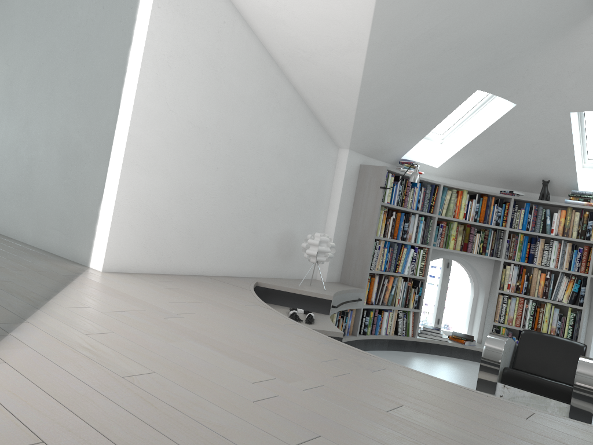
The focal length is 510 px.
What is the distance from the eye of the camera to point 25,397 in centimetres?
139

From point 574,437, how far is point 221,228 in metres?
3.17

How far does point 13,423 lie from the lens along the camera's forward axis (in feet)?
4.04

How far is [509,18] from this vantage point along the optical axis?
13.9 feet

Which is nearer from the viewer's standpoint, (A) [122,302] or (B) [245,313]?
(A) [122,302]

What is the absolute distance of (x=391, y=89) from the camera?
474 cm

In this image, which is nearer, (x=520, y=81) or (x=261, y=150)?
(x=261, y=150)

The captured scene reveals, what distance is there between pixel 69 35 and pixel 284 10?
1.88m

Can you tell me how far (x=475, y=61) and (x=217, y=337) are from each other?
3617mm

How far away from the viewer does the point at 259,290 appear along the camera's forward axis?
4.62m

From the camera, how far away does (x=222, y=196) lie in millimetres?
4445

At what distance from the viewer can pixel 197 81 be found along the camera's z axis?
13.4 ft

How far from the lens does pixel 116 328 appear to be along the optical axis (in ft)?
7.32

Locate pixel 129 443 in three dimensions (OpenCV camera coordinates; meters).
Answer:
(-0.40, 0.57, 1.24)

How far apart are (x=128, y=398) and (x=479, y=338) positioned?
19.3 ft

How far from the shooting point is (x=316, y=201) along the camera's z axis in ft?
18.1

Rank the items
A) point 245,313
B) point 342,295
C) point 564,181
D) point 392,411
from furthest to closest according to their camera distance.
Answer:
point 564,181 > point 342,295 > point 245,313 > point 392,411

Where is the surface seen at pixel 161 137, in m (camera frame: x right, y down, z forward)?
(-1.02, -0.53, 3.90)

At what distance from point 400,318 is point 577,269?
2117mm

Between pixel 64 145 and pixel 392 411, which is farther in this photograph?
pixel 64 145

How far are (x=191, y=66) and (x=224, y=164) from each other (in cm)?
86

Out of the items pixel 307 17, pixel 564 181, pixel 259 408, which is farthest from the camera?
pixel 564 181

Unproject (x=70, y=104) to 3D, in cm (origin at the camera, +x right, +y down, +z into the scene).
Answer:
(-187, -85, 424)
